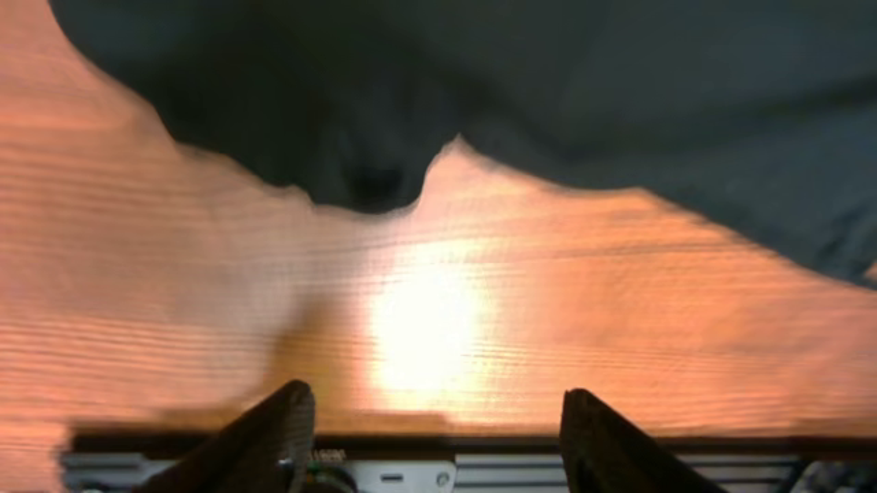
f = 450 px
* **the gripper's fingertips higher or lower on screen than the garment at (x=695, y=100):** lower
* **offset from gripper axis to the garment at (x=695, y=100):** right: 14.0 cm and up: 3.8 cm
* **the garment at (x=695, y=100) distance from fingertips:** 23.4 cm
